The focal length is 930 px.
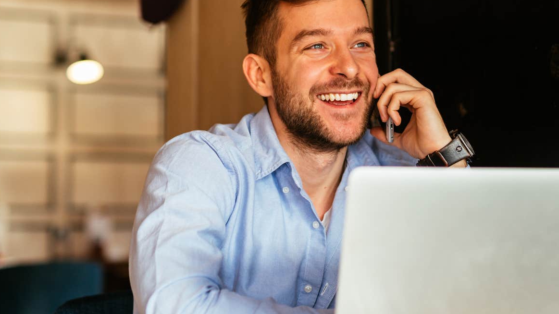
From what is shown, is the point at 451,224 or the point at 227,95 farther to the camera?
the point at 227,95

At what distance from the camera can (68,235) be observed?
29.4 ft

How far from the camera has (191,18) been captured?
3085mm

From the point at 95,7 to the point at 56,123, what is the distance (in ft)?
3.85

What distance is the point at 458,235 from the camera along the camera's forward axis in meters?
1.09

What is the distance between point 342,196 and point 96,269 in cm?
261

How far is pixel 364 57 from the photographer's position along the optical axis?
1999mm

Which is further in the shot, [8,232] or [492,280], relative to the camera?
[8,232]

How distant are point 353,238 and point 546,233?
0.85ft

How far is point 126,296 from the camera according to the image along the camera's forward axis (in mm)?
1887

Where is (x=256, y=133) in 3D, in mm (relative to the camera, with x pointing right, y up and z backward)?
(-49, 50, -1972)

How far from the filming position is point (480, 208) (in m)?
1.09

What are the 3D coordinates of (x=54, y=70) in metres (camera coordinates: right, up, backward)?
(-2.12, 0.82, -8.94)

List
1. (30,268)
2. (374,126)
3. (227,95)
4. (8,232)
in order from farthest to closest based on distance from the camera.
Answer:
(8,232) > (30,268) > (227,95) > (374,126)

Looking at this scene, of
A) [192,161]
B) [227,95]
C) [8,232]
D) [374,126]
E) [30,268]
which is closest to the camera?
[192,161]

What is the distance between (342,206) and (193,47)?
1252 mm

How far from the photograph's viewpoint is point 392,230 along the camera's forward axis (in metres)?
1.06

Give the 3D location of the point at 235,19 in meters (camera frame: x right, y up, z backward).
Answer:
(-0.13, 0.42, -2.85)

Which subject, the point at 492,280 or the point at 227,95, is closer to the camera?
the point at 492,280

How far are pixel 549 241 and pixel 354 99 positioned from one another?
0.89 metres

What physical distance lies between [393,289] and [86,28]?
8.29 metres

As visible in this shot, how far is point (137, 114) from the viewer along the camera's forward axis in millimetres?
9244

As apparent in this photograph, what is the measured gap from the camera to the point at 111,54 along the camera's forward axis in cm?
912
